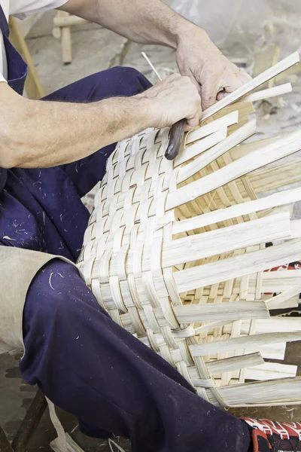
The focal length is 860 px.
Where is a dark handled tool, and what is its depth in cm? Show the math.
Pixel: (174, 129)
Edges: (144, 52), (177, 154)
Size in the image = √((177 − 144)² + (154 − 52)²) = 107 px
Real size ≈ 18.0 cm
Depth = focal length × real size ÷ size in the image = 860 × 18.0 ÷ 107 = 144.7 cm
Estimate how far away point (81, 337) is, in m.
1.29
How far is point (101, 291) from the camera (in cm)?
137.5
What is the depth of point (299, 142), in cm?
126.8
